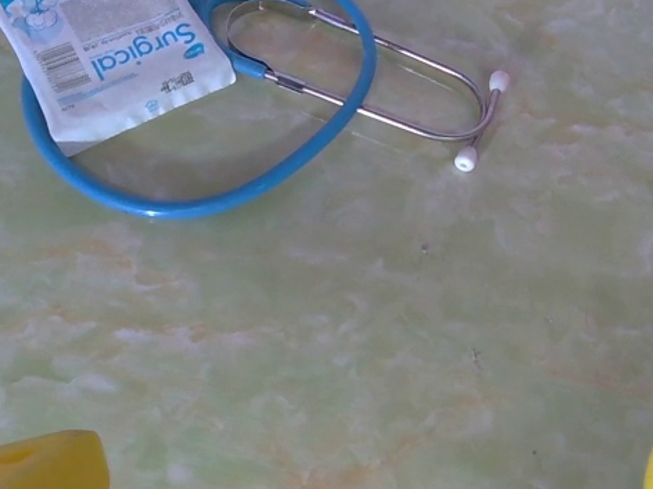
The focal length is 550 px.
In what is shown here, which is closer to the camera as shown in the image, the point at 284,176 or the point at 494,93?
the point at 284,176

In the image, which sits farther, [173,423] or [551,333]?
[551,333]

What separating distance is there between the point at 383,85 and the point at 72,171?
175mm

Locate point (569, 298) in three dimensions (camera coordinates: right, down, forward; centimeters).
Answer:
(12.9, 2.9, 27.9)

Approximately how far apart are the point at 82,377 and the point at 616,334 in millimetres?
263

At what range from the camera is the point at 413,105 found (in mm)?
319

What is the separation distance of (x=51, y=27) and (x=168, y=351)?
18.9cm

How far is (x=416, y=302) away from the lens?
274 mm

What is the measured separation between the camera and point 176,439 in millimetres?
244

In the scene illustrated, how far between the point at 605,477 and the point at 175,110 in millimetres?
290

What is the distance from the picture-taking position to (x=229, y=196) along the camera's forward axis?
279 millimetres

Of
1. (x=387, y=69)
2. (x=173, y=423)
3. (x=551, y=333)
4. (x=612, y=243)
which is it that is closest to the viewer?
(x=173, y=423)

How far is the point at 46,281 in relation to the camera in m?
0.269

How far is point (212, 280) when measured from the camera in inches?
10.76

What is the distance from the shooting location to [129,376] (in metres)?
0.254

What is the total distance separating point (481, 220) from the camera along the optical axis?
0.964ft

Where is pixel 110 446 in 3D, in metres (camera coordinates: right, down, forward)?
(-0.094, 0.088, 0.242)

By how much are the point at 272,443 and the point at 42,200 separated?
0.168 m

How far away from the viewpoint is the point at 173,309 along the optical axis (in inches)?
10.50

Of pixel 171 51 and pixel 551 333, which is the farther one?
pixel 171 51

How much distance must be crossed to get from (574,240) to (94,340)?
0.825 ft

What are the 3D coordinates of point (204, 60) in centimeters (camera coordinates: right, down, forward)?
(-6.6, -10.1, 30.5)

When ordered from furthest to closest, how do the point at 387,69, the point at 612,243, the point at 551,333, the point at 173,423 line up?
the point at 387,69 > the point at 612,243 > the point at 551,333 > the point at 173,423
